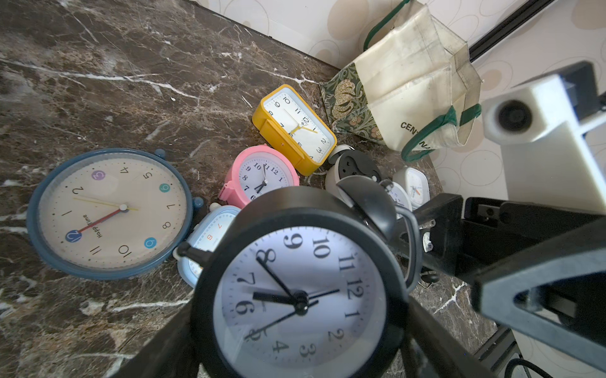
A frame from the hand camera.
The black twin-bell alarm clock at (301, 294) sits 8 centimetres from the camera.
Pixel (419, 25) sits 39 centimetres from the camera.
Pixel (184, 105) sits 32 centimetres from the camera.
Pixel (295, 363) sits 8 centimetres from the camera.
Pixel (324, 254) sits 8 centimetres from the camera.
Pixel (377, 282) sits 8 centimetres from the camera.
